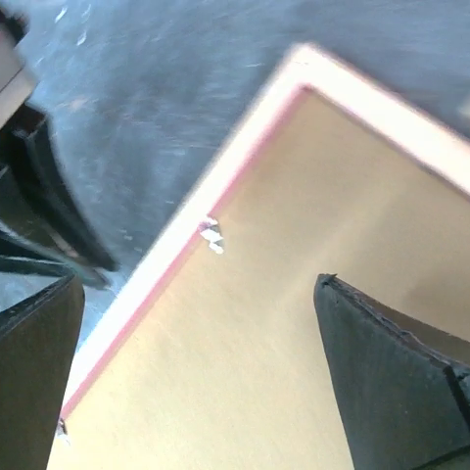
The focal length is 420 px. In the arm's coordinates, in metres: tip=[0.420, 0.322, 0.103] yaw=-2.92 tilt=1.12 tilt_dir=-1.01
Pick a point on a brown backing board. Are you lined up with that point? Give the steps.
Brown backing board: at (209, 397)
Where the gripper would land if lowered vertically: (299, 286)
Error right in the picture ≈ -0.060 m
Error up in the picture ≈ -0.065 m
Picture right, in the arm's axes = (cos(yaw), sin(yaw)) = (cos(-2.92), sin(-2.92)) = (-0.976, -0.220)
Picture up, in the arm's axes = (-sin(yaw), cos(yaw)) = (0.220, -0.976)
Move = error right × picture right + error up × picture up = -0.060 × (-0.976, -0.220) + (-0.065) × (0.220, -0.976) = (0.044, 0.077) m
Target = tip + move = (0.420, 0.322) + (0.044, 0.077) = (0.464, 0.399) m
Length of the move = √(0.044² + 0.077²) = 0.089 m
Lined up (within 0.02 m)? 0.089 ≥ 0.02, so no
